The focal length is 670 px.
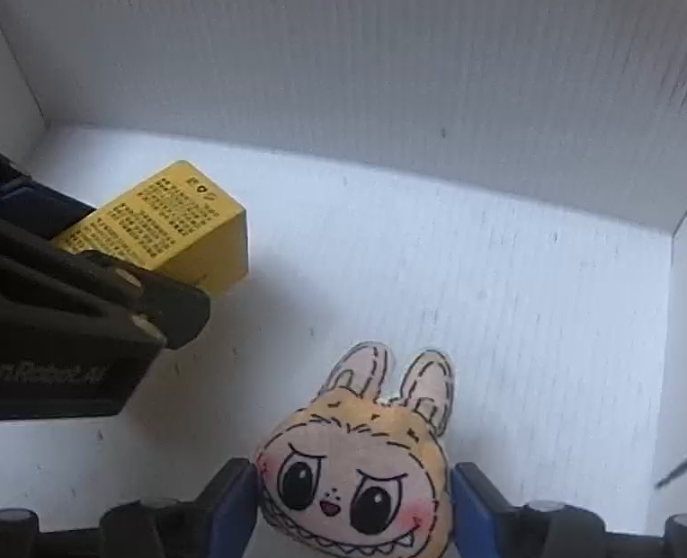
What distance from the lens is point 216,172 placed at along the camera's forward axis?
0.846 ft

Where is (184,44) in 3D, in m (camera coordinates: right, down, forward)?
(-0.057, -0.084, 0.224)

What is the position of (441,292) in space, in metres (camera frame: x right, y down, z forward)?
(0.033, 0.004, 0.225)

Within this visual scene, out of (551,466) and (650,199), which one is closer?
(551,466)

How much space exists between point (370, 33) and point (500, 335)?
106 millimetres

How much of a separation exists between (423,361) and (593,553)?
7.6 centimetres

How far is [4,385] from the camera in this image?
0.09 meters

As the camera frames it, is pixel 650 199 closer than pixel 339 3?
No

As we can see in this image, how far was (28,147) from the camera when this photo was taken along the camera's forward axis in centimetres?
27.0

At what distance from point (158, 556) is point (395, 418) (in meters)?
0.07

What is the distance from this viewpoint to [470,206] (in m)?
0.24

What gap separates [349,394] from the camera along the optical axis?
0.474 ft

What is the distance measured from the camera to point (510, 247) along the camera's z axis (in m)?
0.23

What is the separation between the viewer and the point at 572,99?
0.20 meters

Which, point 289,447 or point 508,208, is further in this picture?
point 508,208

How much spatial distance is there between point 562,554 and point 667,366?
14.8 centimetres

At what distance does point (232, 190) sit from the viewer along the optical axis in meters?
0.25

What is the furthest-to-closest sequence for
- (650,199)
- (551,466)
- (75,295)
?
(650,199) → (551,466) → (75,295)

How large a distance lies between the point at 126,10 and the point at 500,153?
0.465 ft

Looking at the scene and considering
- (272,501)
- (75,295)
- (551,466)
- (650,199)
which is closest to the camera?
(75,295)

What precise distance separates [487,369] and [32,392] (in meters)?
0.15

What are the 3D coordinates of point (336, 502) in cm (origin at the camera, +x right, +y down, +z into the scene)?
(-0.2, 4.5, 13.1)

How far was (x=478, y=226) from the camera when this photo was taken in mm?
237
